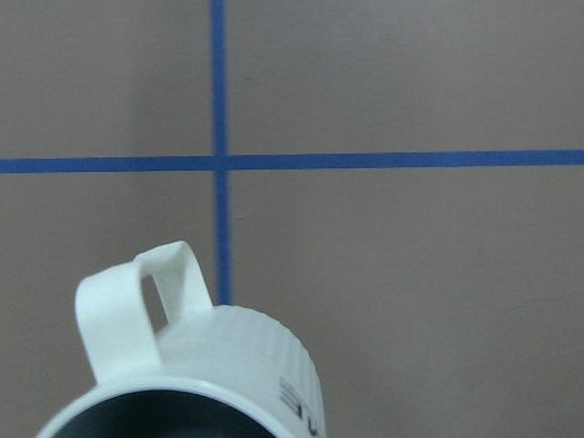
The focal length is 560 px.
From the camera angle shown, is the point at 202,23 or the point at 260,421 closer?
the point at 260,421

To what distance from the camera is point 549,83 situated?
1.198ft

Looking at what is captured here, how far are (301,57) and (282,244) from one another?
0.125 meters

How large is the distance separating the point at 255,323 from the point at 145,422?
0.046 metres

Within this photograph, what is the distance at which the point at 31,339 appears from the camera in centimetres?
39.1

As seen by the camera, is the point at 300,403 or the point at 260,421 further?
the point at 300,403

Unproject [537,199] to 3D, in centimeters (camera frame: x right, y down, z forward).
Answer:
(15.8, -1.3, 36.8)

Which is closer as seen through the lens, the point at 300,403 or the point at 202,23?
the point at 300,403

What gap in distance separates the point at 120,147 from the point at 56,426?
0.883ft

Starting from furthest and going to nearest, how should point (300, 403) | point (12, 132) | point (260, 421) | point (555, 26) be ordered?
point (12, 132) → point (555, 26) → point (300, 403) → point (260, 421)

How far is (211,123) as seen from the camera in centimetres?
37.9

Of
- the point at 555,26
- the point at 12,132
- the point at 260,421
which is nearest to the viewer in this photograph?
the point at 260,421

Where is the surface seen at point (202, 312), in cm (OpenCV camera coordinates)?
(-3.2, 3.3, 20.0)

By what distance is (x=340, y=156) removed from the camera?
37.5cm

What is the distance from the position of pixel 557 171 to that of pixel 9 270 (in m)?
0.376

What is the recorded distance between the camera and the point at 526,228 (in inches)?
14.52

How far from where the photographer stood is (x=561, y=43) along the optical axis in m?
0.364

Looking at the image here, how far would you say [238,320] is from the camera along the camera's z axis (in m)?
0.192

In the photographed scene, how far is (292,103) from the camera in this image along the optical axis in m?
0.375

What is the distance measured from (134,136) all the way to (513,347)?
0.945 ft

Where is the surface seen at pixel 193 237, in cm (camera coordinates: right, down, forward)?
(-6.7, 1.2, 38.2)

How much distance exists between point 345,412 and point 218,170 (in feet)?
0.600

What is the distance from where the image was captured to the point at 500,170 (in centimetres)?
36.9
